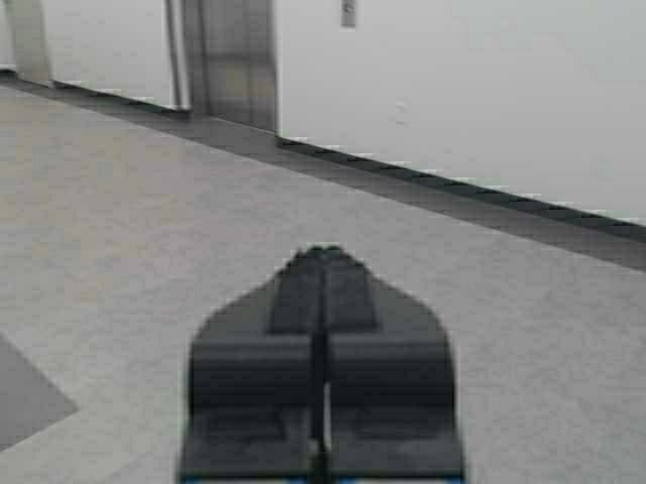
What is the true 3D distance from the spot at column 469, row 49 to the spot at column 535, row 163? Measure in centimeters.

62.1 cm.

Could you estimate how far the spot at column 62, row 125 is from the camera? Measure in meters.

4.788 m.

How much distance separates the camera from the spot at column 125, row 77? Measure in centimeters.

522.1 cm.

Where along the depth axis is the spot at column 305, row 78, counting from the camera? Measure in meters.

3.812 m.

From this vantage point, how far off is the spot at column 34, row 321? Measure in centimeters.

220.3 cm.

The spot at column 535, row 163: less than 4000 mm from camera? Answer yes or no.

Yes.

